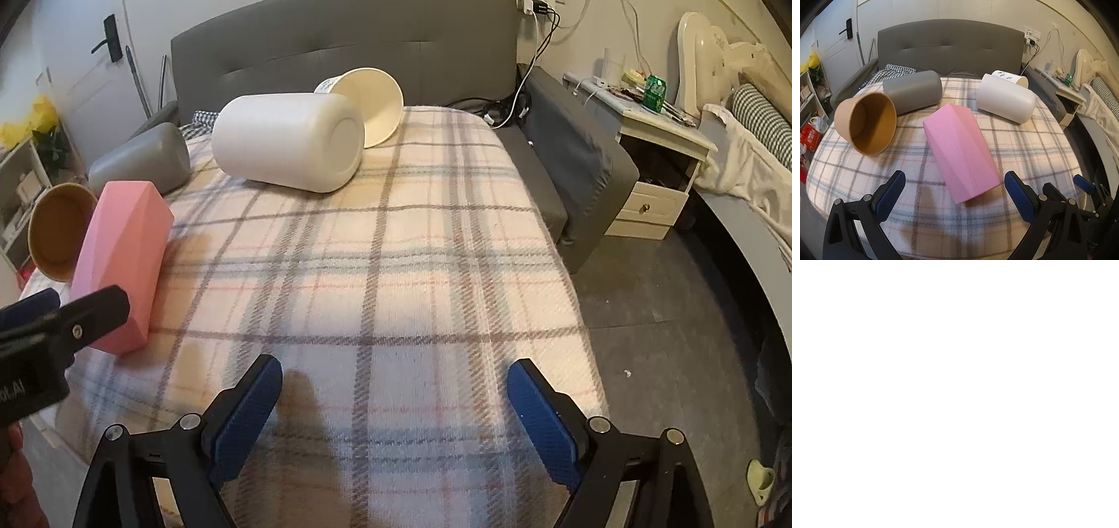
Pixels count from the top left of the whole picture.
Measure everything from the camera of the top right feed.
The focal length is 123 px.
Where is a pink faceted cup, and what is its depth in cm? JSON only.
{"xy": [959, 150], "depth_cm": 10.9}
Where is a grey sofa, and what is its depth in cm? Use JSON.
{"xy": [949, 48], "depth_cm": 70.3}
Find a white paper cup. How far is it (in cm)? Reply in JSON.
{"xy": [1011, 78], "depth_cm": 23.0}
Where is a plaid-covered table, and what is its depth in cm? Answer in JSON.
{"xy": [1029, 152], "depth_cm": 17.6}
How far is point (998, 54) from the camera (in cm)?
70.6
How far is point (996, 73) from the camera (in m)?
0.265
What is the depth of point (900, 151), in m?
0.167
